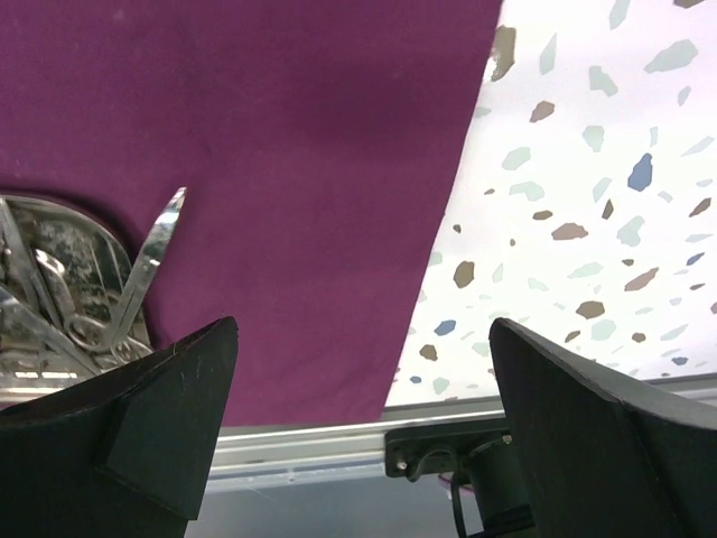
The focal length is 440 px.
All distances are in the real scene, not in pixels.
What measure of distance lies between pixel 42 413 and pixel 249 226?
0.155 m

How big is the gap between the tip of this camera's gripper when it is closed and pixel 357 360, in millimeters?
152

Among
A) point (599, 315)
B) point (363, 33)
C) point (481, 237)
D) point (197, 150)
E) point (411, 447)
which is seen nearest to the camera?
point (363, 33)

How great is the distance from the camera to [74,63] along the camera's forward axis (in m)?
0.163

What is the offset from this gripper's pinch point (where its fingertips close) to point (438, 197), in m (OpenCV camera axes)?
(0.037, -0.057, 0.068)

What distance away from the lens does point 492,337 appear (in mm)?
152

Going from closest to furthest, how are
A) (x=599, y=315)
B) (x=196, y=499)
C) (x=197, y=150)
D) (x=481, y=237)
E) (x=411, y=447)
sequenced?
1. (x=196, y=499)
2. (x=197, y=150)
3. (x=481, y=237)
4. (x=599, y=315)
5. (x=411, y=447)

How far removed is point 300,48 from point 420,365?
21.6cm

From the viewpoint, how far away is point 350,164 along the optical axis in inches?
7.91

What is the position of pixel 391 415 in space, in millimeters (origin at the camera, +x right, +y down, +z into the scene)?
(19, 111, 351)

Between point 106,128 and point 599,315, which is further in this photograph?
point 599,315

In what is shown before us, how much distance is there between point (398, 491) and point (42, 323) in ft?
1.137

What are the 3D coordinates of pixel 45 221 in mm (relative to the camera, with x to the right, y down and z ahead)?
(-151, -26, 204)

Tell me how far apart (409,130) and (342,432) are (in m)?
0.256

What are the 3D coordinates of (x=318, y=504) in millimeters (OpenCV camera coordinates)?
(-49, 231, 441)

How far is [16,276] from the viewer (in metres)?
0.224

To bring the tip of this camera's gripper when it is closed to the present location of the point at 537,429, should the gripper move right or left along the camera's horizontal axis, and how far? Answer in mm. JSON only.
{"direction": "right", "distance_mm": 44}

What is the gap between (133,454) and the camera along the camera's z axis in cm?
8.4

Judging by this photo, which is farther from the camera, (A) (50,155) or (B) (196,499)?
(A) (50,155)

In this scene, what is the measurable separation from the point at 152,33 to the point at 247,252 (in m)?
0.105

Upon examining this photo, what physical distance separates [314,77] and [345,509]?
0.426 metres

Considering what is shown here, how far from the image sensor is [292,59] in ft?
0.556

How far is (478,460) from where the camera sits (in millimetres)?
356

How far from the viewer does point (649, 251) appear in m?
0.257

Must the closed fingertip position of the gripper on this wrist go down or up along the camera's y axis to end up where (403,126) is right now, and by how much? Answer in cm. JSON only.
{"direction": "up", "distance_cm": 8.3}

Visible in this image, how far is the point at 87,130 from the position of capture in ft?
0.588

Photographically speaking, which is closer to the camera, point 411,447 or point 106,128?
point 106,128
